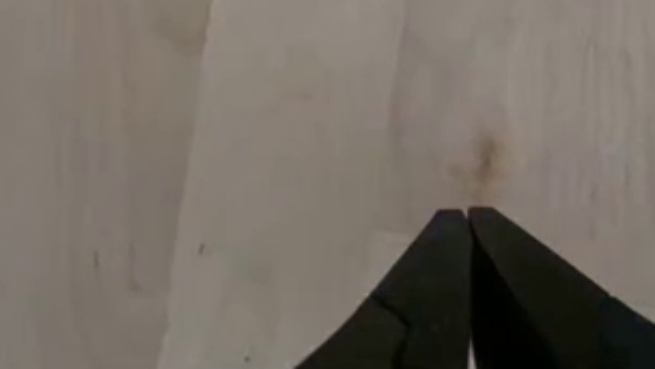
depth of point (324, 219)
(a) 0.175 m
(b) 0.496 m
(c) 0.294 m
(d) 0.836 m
a

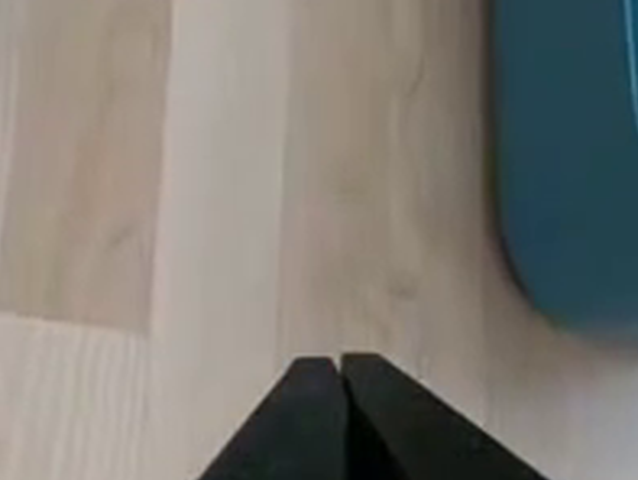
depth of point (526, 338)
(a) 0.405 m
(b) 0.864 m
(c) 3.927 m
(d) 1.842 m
a

